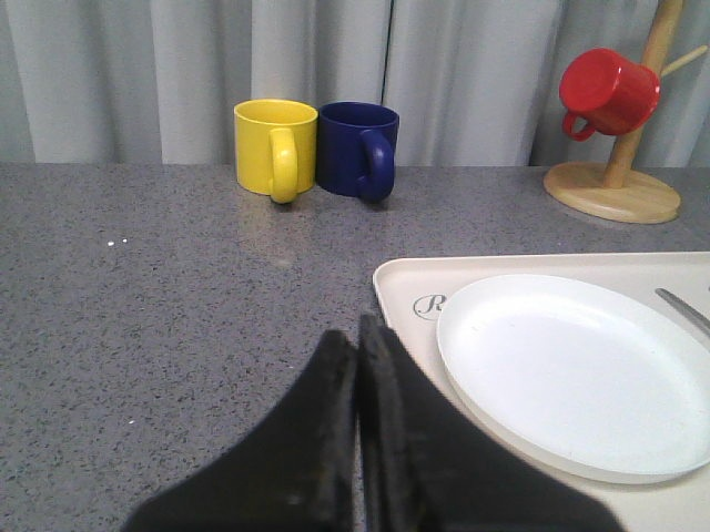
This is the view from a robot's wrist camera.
The camera is separated from the spot at pixel x=151, y=227 by 20.0in.
The depth gap between the spot at pixel x=296, y=399 and the farther spot at pixel x=624, y=435 is 9.4in.
The distance from the camera to the spot at pixel x=257, y=258 is 18.7in.
The range from the camera to the spot at pixel x=590, y=67 is 21.1in.
The depth of the spot at pixel x=497, y=248 is 20.5in.
Between the spot at pixel x=296, y=399 and the spot at pixel x=501, y=81, the distance is 24.8in.
